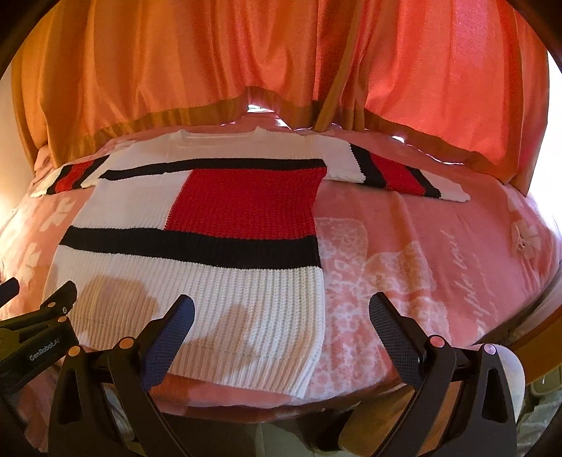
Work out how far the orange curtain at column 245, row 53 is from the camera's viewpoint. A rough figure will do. 43 cm from the camera.
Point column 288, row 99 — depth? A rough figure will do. Estimated at 51 cm.
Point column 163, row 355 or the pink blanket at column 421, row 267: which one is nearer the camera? Should be point column 163, row 355.
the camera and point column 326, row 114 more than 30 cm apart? Yes
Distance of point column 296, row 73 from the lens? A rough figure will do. I'd estimate 43 cm.
